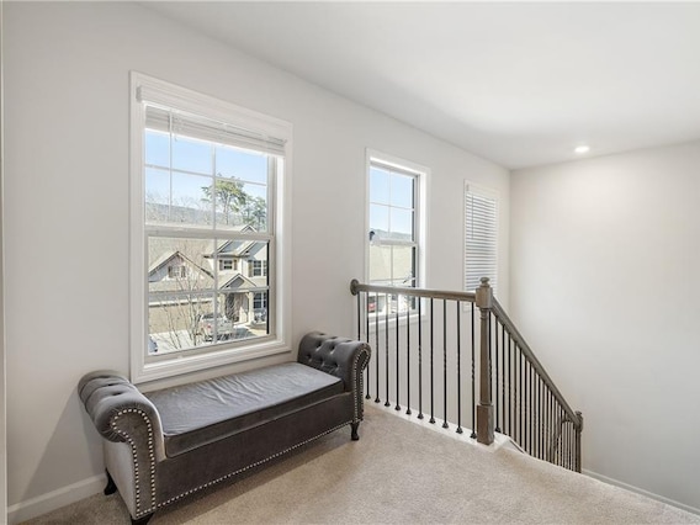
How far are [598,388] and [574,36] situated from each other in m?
4.15

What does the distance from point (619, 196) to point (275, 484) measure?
4.80 meters

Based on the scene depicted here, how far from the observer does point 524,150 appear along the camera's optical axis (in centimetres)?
450

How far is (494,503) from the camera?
1795 mm

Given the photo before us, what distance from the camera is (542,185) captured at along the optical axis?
5140 mm

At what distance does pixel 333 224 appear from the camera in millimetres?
3086

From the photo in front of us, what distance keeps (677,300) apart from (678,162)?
151 cm

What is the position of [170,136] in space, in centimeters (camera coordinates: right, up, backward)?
(-104, 73, -227)

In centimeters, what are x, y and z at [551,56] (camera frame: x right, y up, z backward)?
(130, 133, -243)

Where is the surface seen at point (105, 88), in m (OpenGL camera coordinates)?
(-1.24, 0.88, -1.99)

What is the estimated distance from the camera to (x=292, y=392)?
2133 mm

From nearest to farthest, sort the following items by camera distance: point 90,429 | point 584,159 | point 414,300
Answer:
point 90,429
point 414,300
point 584,159

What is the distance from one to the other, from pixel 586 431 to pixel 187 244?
5087 millimetres

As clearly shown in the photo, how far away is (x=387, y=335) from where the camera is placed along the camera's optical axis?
10.8ft

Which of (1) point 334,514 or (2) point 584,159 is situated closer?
(1) point 334,514

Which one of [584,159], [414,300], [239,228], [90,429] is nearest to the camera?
[90,429]

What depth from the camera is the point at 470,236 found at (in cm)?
471

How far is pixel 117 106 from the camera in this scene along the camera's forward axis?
2033 millimetres

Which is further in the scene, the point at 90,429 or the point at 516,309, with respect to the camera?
the point at 516,309

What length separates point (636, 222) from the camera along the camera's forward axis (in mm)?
4346

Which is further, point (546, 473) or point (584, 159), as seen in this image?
point (584, 159)

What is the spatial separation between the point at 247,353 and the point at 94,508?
104 centimetres

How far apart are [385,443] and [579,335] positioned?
3.65 meters
